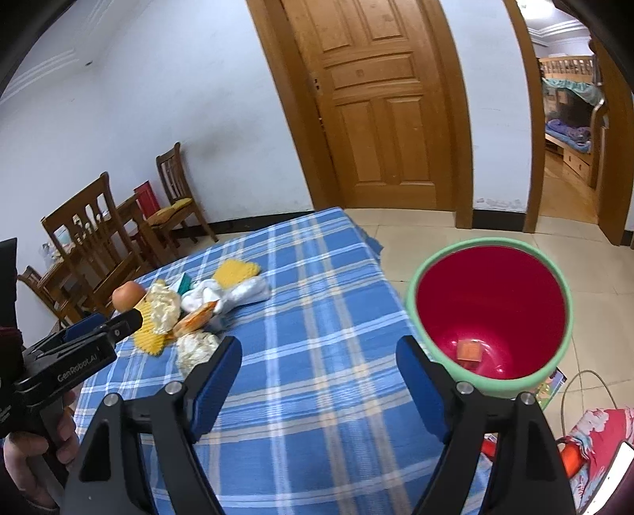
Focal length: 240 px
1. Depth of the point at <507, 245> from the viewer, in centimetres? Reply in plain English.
The point at <507, 245> has a depth from the camera of 28.9cm.
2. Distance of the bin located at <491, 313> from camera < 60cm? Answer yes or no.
Yes.
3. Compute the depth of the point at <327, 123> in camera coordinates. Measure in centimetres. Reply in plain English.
The range from the camera to the point at <327, 123> is 134.7cm.
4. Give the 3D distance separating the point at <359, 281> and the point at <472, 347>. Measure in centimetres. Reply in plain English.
The real-world distance between the point at <359, 281> and the point at <472, 347> is approximately 29.9cm.
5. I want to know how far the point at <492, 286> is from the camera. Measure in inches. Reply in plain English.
Seen from the camera, the point at <492, 286> lies at a depth of 13.5in.
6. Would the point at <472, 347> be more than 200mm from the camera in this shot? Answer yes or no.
Yes.
